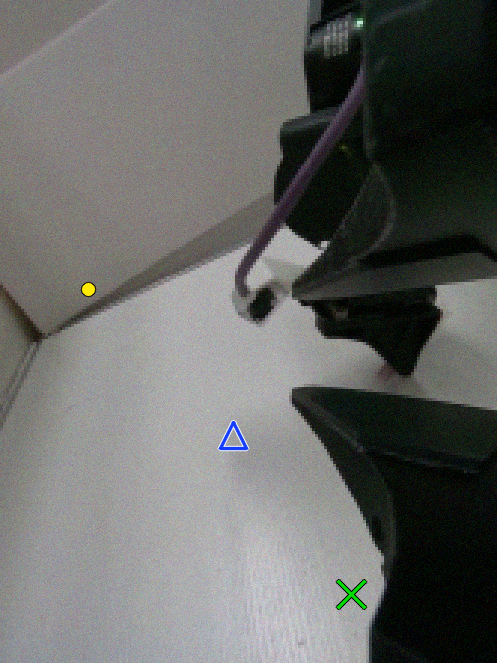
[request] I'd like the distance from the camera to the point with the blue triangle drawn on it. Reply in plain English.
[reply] That's 0.403 meters.
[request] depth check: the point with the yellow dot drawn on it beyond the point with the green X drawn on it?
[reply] Yep
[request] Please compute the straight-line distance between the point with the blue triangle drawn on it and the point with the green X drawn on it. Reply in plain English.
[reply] I get 0.179 meters.
